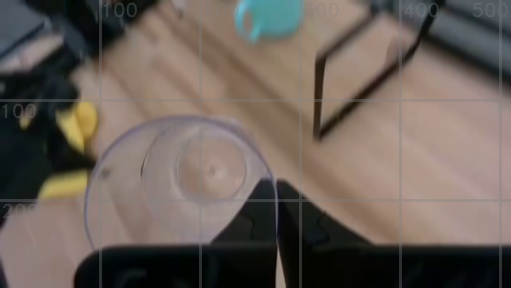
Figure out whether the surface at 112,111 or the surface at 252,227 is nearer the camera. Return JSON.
{"estimate": "surface at 252,227"}
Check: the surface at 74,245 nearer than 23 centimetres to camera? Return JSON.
{"estimate": false}
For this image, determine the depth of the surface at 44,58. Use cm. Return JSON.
{"estimate_cm": 56.0}
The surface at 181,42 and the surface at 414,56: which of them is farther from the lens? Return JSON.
{"estimate": "surface at 181,42"}
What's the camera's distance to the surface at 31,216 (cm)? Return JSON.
{"estimate_cm": 43.5}
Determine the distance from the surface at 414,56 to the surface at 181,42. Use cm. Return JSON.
{"estimate_cm": 41.6}
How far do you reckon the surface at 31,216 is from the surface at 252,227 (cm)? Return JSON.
{"estimate_cm": 53.8}
